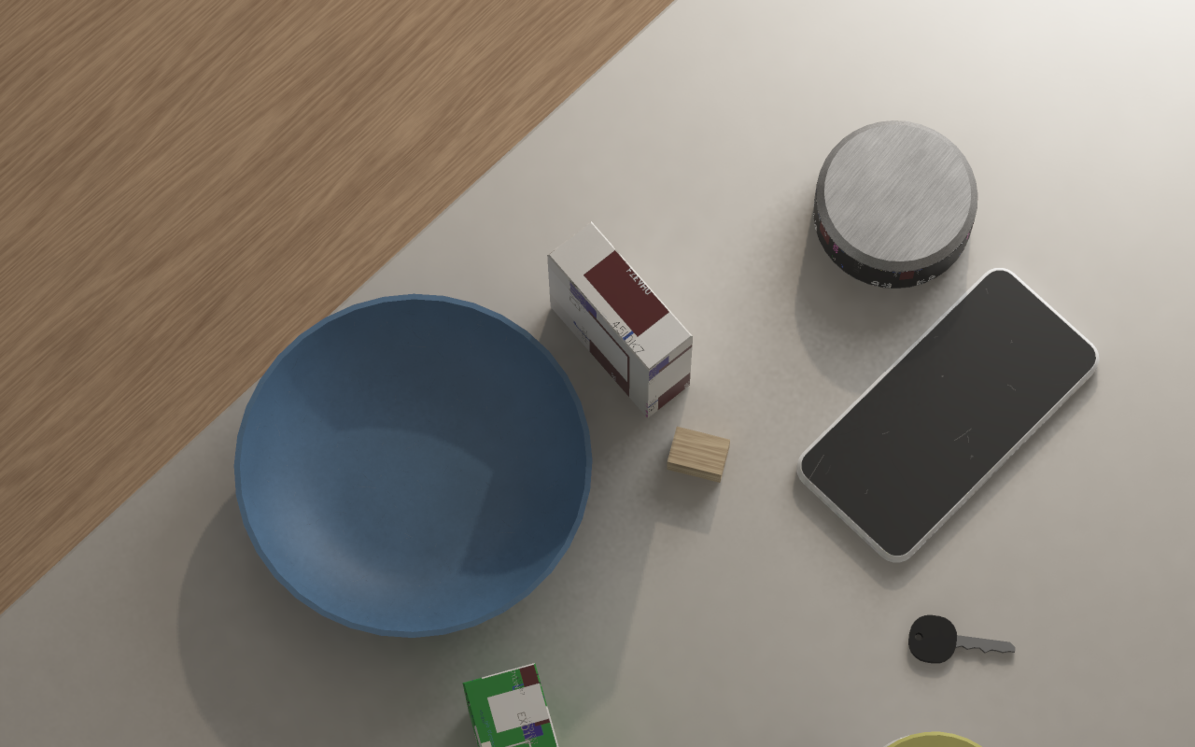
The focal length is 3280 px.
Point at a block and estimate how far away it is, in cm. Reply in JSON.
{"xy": [698, 454], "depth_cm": 170.0}
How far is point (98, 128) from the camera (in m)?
2.50
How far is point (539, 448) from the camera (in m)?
1.70
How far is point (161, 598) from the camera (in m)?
1.69
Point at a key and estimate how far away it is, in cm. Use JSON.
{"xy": [946, 641], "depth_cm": 168.0}
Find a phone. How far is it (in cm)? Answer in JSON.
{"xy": [947, 415], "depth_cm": 171.2}
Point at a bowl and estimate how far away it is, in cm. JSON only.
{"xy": [413, 465], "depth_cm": 171.0}
